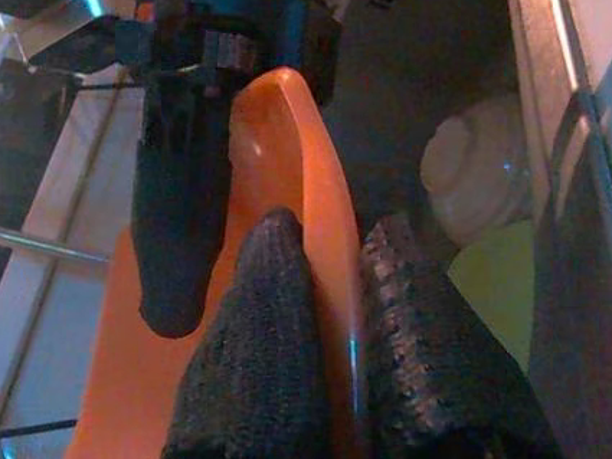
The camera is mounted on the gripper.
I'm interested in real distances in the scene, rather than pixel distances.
From the spot at pixel (540, 76) to the spot at pixel (245, 72) it is 4.2 in.
The spot at pixel (522, 28) and the spot at pixel (441, 353) are 7.5 in apart.
In camera coordinates, the spot at pixel (494, 212) has a depth of 19.0 in.
From the lens, the spot at pixel (151, 74) is about 6.1 in away.
As the crow flies, the spot at pixel (494, 212) to the spot at pixel (234, 396) is 17.8 in.
